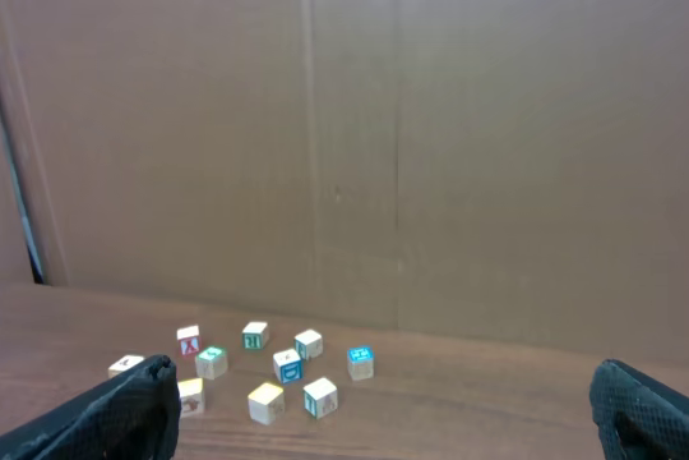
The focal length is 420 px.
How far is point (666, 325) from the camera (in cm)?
57.9
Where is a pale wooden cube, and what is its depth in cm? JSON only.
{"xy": [266, 398], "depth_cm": 48.3}
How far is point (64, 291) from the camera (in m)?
0.861
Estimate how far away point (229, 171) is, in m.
0.724
